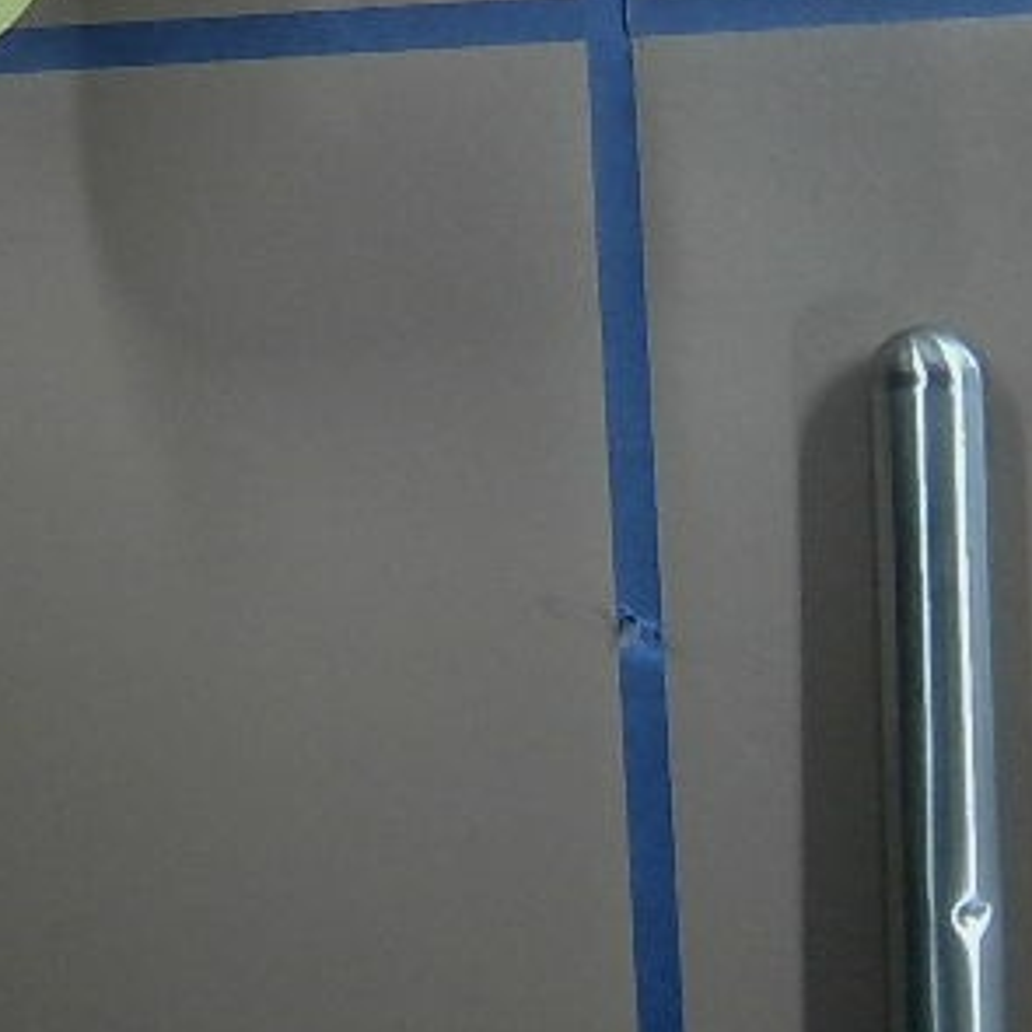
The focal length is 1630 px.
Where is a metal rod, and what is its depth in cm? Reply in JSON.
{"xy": [932, 460], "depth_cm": 33.4}
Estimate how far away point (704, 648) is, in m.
0.352
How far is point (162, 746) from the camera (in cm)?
35.5
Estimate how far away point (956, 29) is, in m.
0.348
